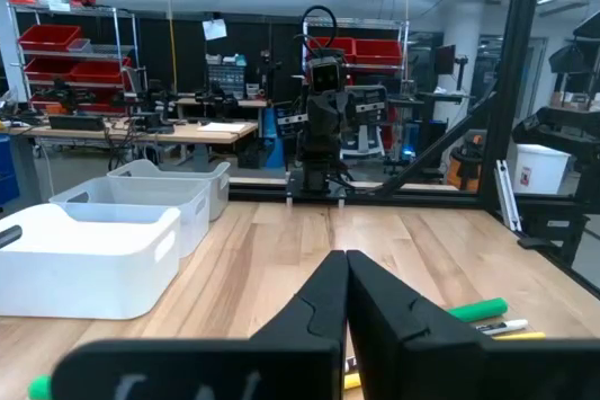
To steer the gripper toward the green highlighter near (x=487, y=309), which vertical direction in the image is correct?
=> down
Toward the marker near (x=518, y=325), how far does the green highlighter near (x=487, y=309) need to go in each camera direction: left/right, up/down, forward/back?
=> right 1.1 inches, then down 0.6 inches, then back 0.4 inches
